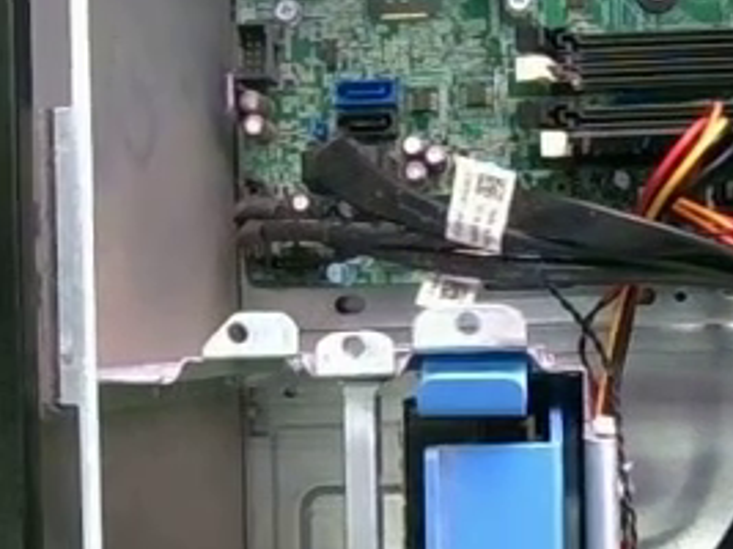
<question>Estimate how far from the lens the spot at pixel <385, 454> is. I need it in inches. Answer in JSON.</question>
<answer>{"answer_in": 6.9}</answer>
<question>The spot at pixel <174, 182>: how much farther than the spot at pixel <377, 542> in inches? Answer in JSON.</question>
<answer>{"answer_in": 4.0}</answer>
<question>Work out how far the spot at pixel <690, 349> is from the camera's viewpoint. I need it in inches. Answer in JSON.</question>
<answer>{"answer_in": 12.2}</answer>
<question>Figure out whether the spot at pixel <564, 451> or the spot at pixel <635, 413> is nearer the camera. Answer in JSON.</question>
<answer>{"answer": "spot at pixel <564, 451>"}</answer>
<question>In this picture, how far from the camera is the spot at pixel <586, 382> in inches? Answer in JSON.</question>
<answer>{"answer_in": 6.9}</answer>
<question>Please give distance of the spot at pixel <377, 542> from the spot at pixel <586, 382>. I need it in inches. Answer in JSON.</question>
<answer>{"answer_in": 1.7}</answer>
